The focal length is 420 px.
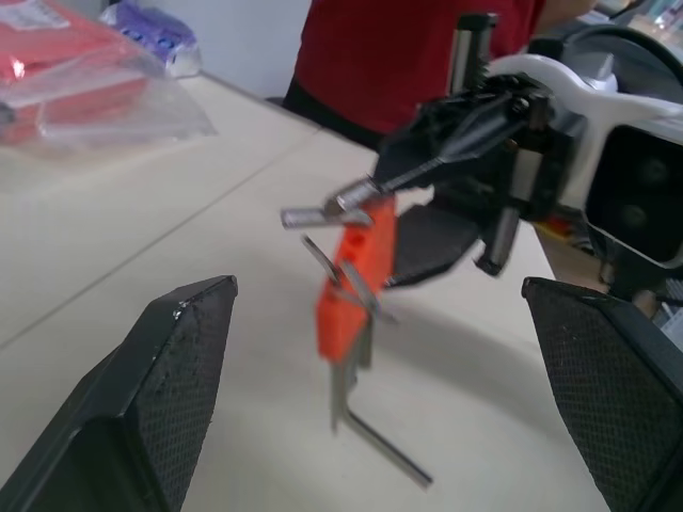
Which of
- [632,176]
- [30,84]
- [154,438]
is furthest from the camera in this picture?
[30,84]

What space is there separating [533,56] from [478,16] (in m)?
0.04

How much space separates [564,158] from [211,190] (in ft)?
1.00

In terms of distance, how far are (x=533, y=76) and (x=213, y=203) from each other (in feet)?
0.90

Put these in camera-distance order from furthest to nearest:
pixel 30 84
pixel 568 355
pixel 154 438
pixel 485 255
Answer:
pixel 30 84 > pixel 485 255 > pixel 568 355 > pixel 154 438

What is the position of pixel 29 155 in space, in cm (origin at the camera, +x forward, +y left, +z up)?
(31.0, 23.4, 7.8)

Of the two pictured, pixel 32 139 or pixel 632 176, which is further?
pixel 32 139

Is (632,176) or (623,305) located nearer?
(623,305)

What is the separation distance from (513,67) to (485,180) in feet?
0.14

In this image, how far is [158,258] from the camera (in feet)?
0.91

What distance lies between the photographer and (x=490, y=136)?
4.63 inches

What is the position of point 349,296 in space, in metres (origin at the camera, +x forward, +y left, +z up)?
(0.096, -0.002, -0.008)

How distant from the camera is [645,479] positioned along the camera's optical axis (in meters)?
0.06

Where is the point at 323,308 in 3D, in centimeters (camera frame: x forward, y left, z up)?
(9.9, 0.4, -1.2)

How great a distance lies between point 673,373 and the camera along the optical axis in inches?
2.39

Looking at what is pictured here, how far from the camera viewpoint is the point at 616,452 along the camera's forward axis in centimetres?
6.7

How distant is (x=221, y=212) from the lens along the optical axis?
35.1 cm

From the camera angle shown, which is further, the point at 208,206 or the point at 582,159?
the point at 208,206

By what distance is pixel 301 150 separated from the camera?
54.6cm

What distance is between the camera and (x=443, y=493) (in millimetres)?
207

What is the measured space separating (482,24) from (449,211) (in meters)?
0.07

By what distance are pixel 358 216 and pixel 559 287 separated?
0.05 m

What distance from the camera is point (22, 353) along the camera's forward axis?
18.9 centimetres
